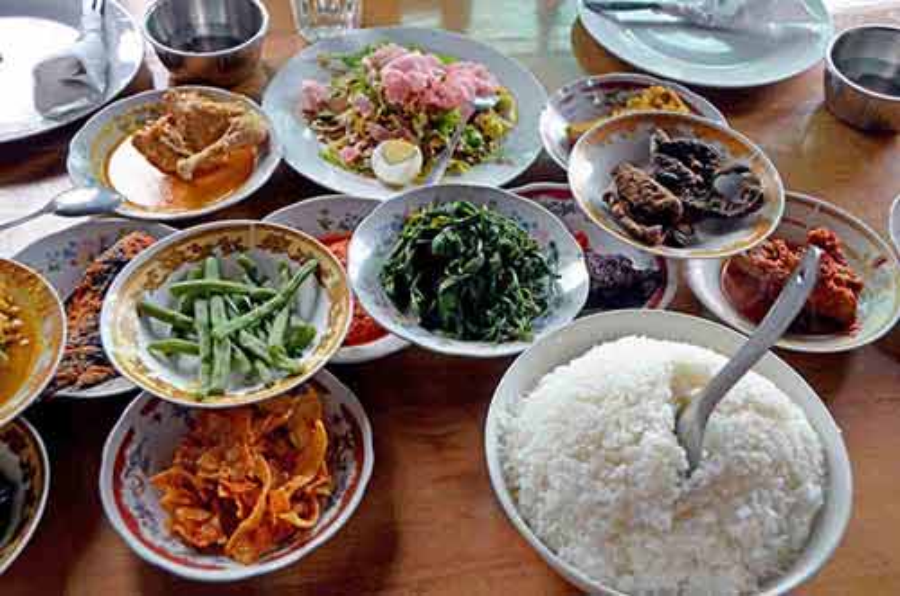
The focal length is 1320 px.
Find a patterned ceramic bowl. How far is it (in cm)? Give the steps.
Position in the image: (157, 451)
Endpoints: (103, 497), (373, 461)
Size in the image = sqrt((373 - 103)^2 + (497 - 461)^2) = 272 px
True size ≈ 16.1 cm
Depth = focal length * true size / size in the image = 1320 * 16.1 / 272 = 78.1 cm
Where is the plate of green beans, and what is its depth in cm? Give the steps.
Position in the image: (227, 314)
Endpoints: (103, 335), (348, 292)
Size in the image = sqrt((348 - 103)^2 + (335 - 292)^2) = 249 px
True size ≈ 15.7 cm
Depth = focal length * true size / size in the image = 1320 * 15.7 / 249 = 83.2 cm
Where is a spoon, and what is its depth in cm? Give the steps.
Position in the image: (747, 355)
Endpoints: (683, 445), (821, 251)
Size in the image = sqrt((821 - 683)^2 + (445 - 251)^2) = 238 px
True size ≈ 12.9 cm
Depth = focal length * true size / size in the image = 1320 * 12.9 / 238 = 71.5 cm
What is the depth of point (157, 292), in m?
0.846
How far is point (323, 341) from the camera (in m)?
0.823
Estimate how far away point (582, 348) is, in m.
0.827
